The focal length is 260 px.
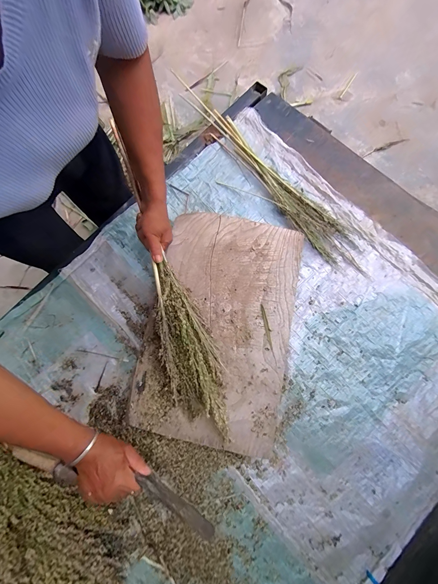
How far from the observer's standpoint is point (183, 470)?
1.771 ft

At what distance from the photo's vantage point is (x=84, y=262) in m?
0.61

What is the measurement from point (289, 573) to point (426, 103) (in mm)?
2055

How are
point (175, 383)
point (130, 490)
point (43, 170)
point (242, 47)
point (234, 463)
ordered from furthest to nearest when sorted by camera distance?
point (242, 47), point (234, 463), point (175, 383), point (130, 490), point (43, 170)

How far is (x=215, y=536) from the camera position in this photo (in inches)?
20.59

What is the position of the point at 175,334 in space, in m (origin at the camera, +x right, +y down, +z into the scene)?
(-0.083, 0.080, 0.496)

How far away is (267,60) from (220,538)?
1942mm

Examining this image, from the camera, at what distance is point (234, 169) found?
673mm

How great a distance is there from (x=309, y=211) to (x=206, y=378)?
1.493 ft

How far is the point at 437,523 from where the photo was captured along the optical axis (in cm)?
51.6

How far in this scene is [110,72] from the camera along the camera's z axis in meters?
0.36

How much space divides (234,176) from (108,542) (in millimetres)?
842

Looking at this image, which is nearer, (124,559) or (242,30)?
(124,559)

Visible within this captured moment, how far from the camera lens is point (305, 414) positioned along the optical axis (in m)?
0.57

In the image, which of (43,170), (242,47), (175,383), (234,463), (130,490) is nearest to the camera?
(43,170)

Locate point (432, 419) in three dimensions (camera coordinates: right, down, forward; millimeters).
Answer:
(456, 273, 552)

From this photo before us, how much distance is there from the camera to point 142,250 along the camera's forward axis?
2.085 feet

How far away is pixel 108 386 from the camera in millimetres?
577

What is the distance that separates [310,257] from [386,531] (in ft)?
1.92

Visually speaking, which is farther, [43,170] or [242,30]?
[242,30]

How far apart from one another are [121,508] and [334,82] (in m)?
1.93

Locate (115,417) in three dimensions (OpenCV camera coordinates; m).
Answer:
(-0.225, 0.273, 0.564)
